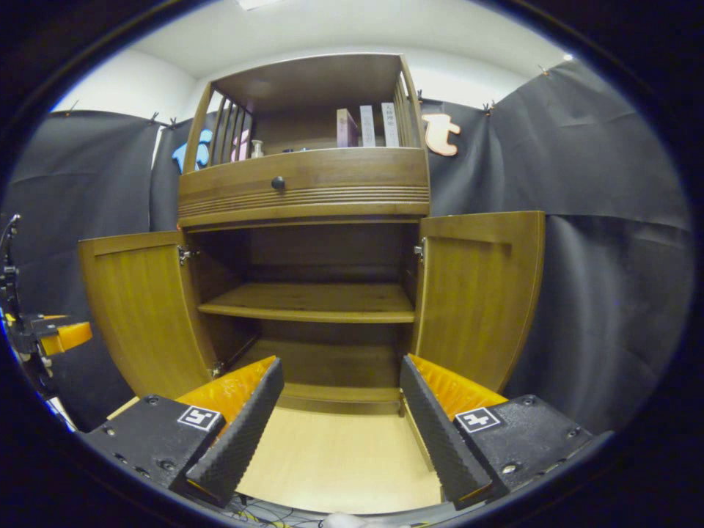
In this picture, how far from the camera is the spot at 282,121, in centimeters? No need to be exact.
74
How much further from the camera does the spot at 460,166 appear to be than the spot at 419,264, in centimeters? No need to be exact.
45
From this vantage point, how far off is the spot at 257,153, in centimeters? No need to be exact.
72
